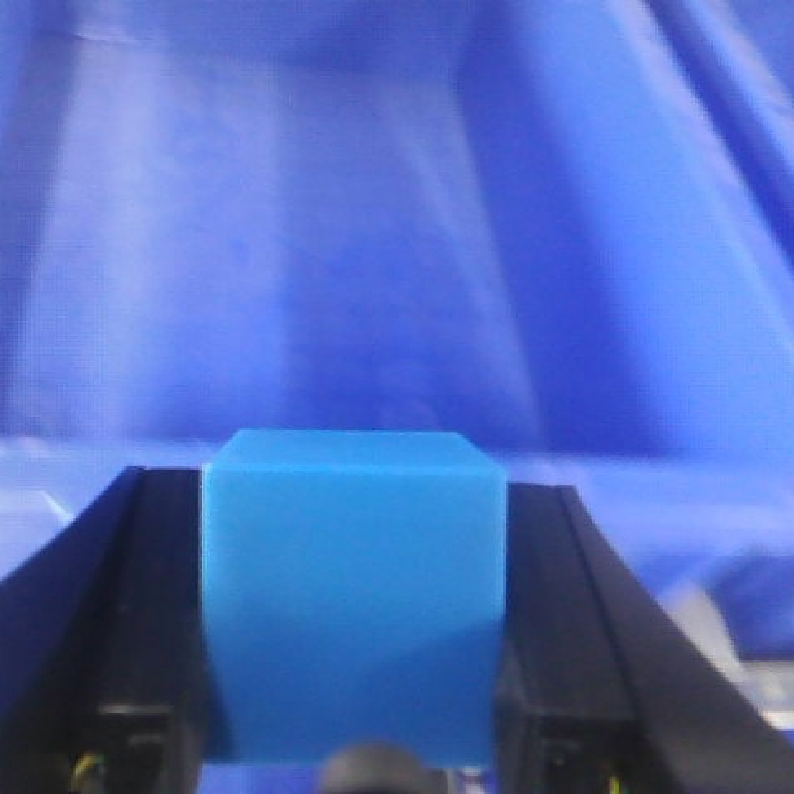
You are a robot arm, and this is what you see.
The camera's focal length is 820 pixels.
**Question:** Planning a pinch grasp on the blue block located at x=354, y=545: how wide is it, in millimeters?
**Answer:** It's about 33 millimeters across.

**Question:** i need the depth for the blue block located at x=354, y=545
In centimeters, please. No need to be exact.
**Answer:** 9 centimeters from the camera.

